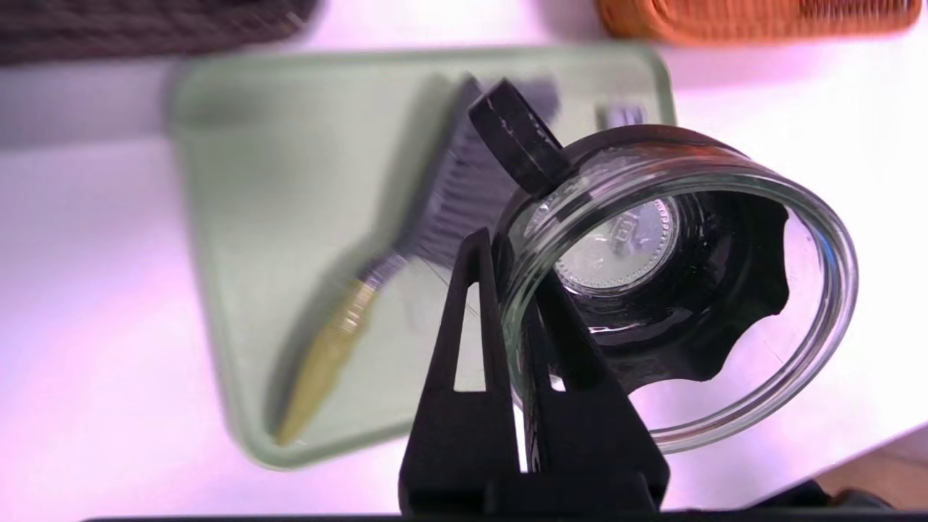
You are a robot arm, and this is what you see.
The brush handle at pixel (336, 339) lies at a distance from the grey-bristled brush at pixel (468, 187) of about 0.130 meters.
Measured along its longest side, the brush handle is about 0.115 meters.
A grasp on the brush handle requires a jaw opening of about 0.023 meters.
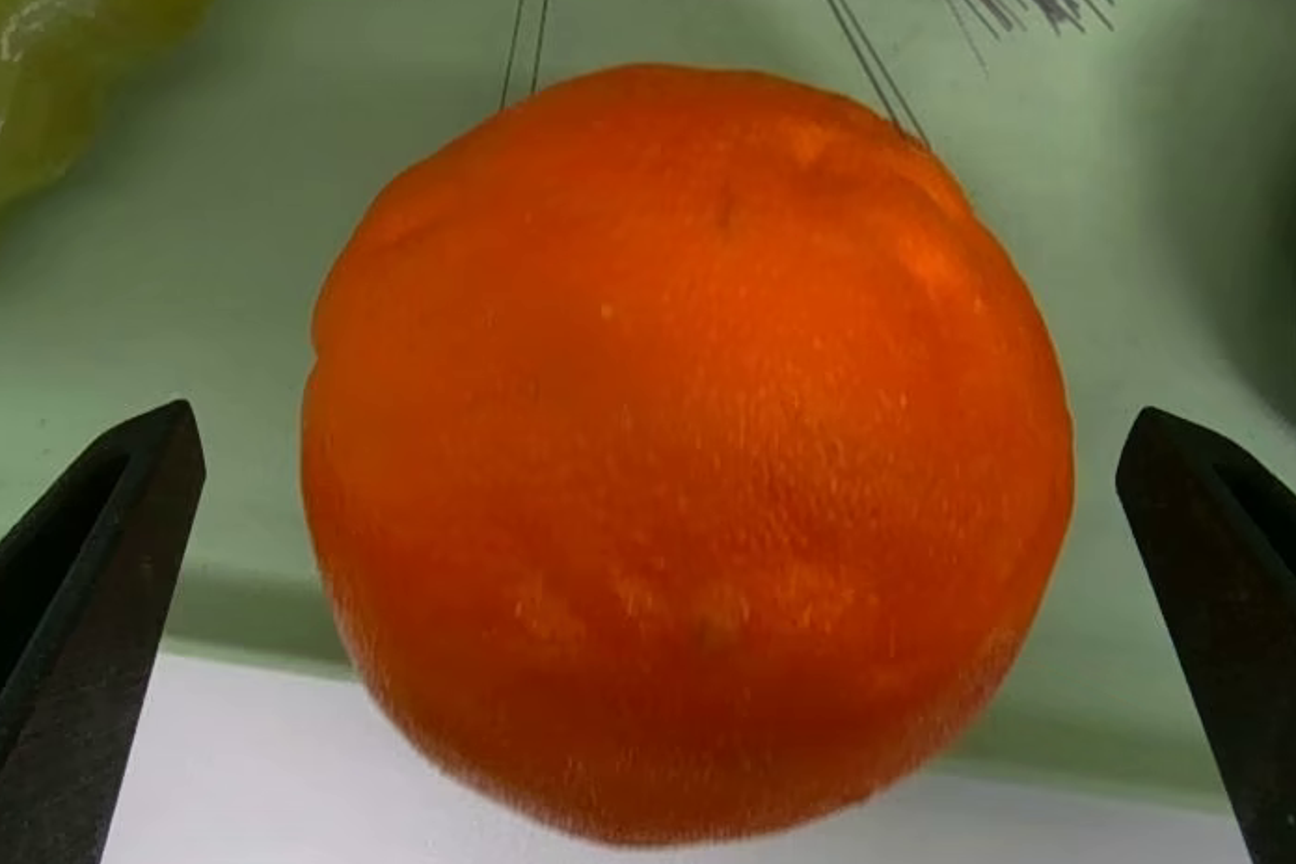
A grasp on the orange requires a jaw opening of about 0.063 meters.
